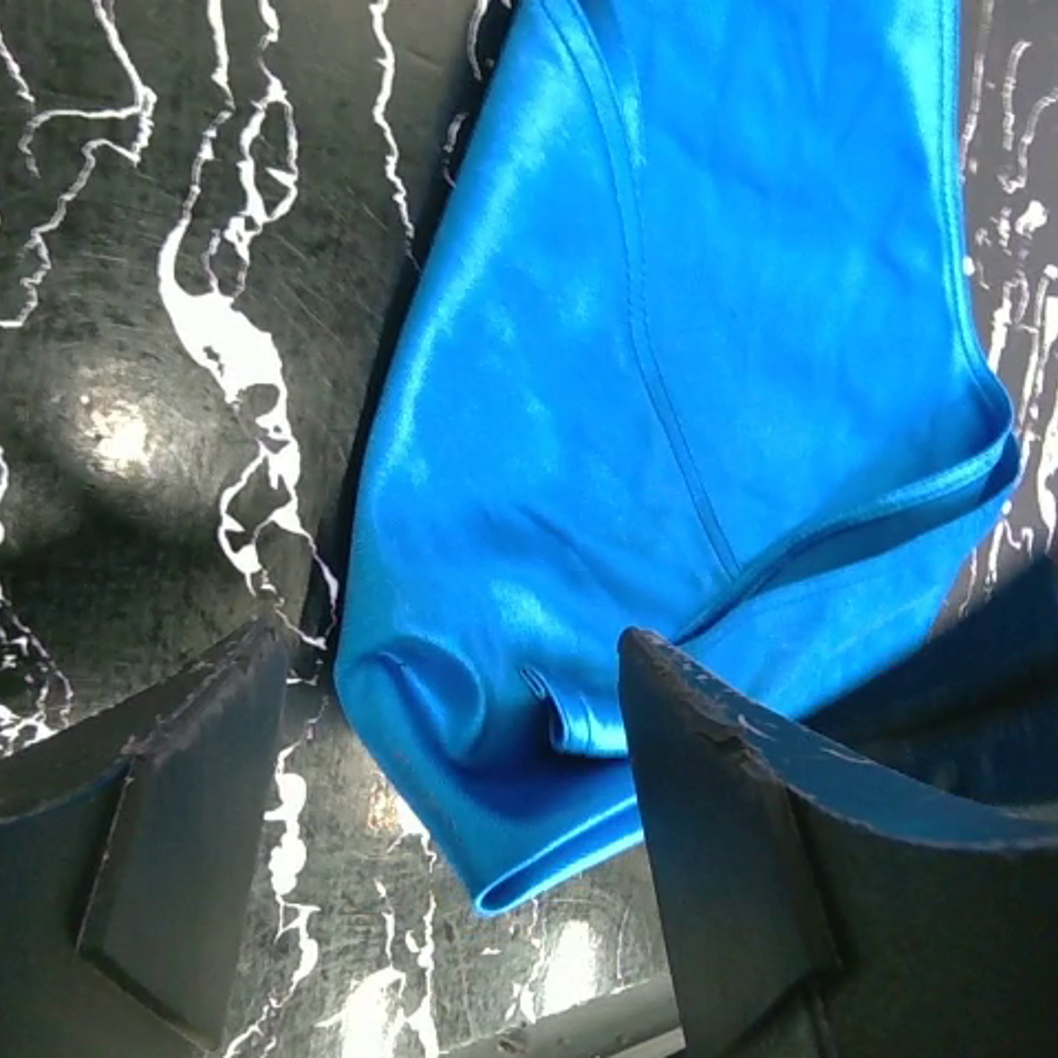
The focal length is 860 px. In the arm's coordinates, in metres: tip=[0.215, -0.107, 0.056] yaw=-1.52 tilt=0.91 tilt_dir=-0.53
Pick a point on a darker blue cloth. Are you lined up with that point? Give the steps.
Darker blue cloth: at (693, 406)
Where the gripper would land if lowered straight down: (339, 600)
Error right in the image ~ 0.111 m
Error up in the image ~ 0.042 m
Image right, in the arm's axes = (cos(yaw), sin(yaw)) = (cos(-1.52), sin(-1.52)) = (0.051, -0.999)
Image up, in the arm's axes = (-sin(yaw), cos(yaw)) = (0.999, 0.051)
Move = error right * image right + error up * image up = 0.111 * (0.051, -0.999) + 0.042 * (0.999, 0.051) = (0.048, -0.109) m
Target = tip + move = (0.215, -0.107) + (0.048, -0.109) = (0.263, -0.216) m
Distance to move = sqrt(0.048**2 + (-0.109)**2) = 0.119 m
Lined up (within 0.02 m)? 0.119 >= 0.02, so no
